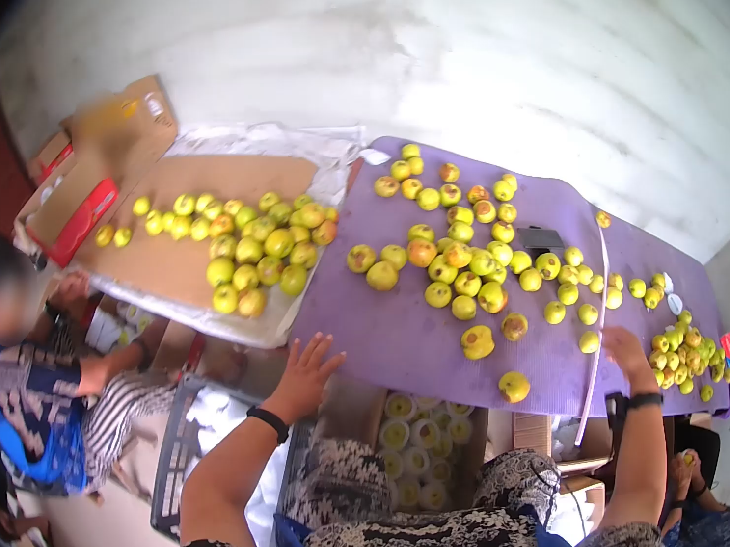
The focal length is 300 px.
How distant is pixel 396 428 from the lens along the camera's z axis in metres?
0.663

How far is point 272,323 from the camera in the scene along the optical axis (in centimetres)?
62.2

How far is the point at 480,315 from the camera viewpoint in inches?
25.18

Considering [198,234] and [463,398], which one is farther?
[198,234]

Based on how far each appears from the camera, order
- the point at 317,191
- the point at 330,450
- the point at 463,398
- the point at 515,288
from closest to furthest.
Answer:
the point at 330,450 < the point at 463,398 < the point at 515,288 < the point at 317,191

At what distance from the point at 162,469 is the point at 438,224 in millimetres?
993

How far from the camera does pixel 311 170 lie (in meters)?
0.910

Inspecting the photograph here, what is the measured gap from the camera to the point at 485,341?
0.549 meters

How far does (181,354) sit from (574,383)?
3.598 feet

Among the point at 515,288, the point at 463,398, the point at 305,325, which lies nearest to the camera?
the point at 463,398

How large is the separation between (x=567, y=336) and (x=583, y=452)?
0.524m

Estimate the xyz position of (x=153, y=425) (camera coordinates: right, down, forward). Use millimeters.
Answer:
(-812, 555, 819)

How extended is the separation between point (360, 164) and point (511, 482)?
3.099ft

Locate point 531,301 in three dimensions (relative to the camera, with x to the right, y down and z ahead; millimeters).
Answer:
(412, 65, 665)

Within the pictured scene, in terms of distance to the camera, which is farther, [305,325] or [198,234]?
[198,234]

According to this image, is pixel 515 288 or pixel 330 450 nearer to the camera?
pixel 330 450

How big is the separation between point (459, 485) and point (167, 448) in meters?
0.829

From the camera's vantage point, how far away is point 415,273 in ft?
2.251

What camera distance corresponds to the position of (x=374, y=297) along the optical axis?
66.0 cm

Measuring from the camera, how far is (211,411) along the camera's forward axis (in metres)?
0.683

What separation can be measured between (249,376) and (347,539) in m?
0.800

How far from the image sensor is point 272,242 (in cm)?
64.6

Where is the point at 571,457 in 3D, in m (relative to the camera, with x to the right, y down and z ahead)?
(0.696, 0.621, 0.698)
